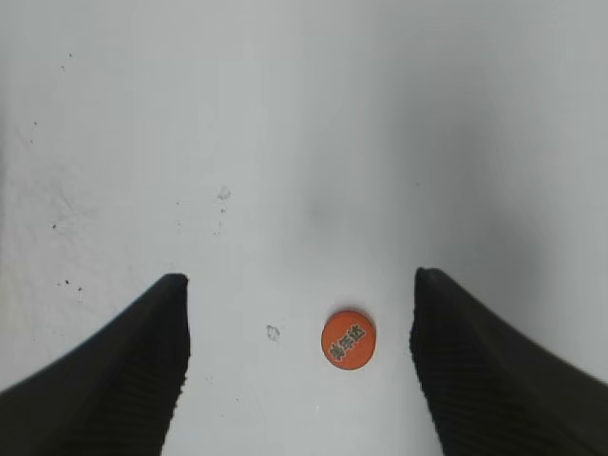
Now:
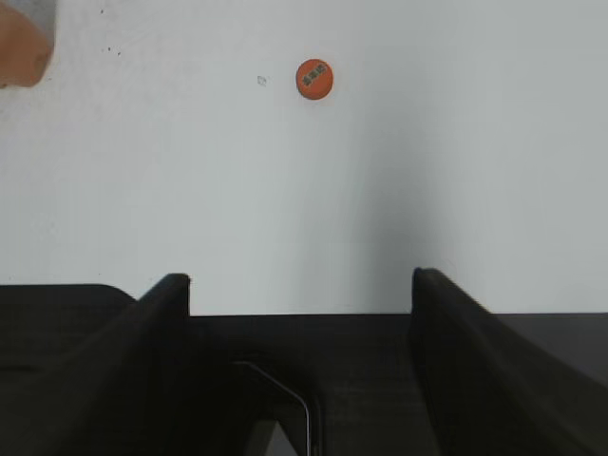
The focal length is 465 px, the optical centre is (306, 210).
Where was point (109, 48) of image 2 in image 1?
[67, 282]
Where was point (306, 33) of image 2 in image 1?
[334, 261]
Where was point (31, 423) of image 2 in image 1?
on the gripper
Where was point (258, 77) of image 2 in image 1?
[269, 327]
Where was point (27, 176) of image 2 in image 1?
out of view
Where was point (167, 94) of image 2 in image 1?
hidden
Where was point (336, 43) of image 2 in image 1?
[379, 277]
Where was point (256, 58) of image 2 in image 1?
[263, 298]
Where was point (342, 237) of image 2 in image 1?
out of view
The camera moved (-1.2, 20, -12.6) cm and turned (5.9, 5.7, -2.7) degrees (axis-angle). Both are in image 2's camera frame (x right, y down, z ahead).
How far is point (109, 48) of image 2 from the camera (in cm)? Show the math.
Match in image 1: (67, 282)
Lens distortion: small
Without the rotation = (67, 282) rotated by (-5.9, -5.7, 2.7) degrees = (-6, 324)
Shift in y = 324 - 48 = 276 px
Pixels from centre = 324 - 210 = 114 px
Depth = (focal length * move down - pixels from centre * move ahead) / shift = (465 * 20 - 114 * (-12.6)) / 276 = (9300 - (-1436.4)) / 276 = 10736.4 / 276 = 38.9 cm
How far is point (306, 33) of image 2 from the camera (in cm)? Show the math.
Match in image 1: (334, 261)
Lens distortion: small
Without the rotation = (334, 261) rotated by (-5.9, -5.7, 2.7) degrees = (284, 310)
Shift in y = 310 - 33 = 277 px
Pixels from centre = 310 - 210 = 100 px
Depth = (focal length * move down - pixels from centre * move ahead) / shift = (465 * 20 - 100 * (-12.6)) / 277 = (9300 - (-1260)) / 277 = 10560 / 277 = 38.1 cm
